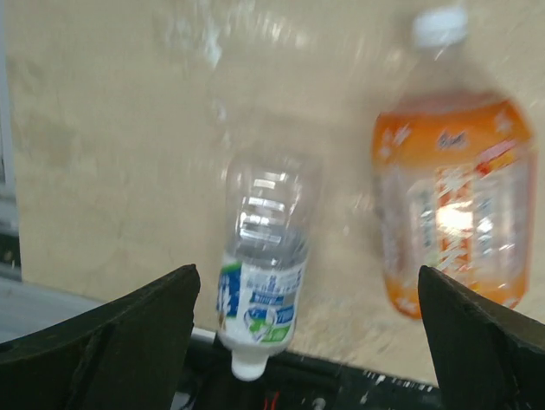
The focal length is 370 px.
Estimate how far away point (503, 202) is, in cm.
21.6
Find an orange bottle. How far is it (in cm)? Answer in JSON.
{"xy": [453, 199], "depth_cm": 21.8}
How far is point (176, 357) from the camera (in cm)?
12.3
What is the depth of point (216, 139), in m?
0.292
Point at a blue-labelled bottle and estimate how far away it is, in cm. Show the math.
Position in the image: (265, 251)
Edges: (222, 256), (306, 270)
Apparent size = √((306 − 222)² + (270 − 256)²) = 85 px
Real size ≈ 6.0 cm
Distance from the camera = focal length × real size ÷ apparent size = 370 × 6.0 ÷ 85 = 26.1 cm
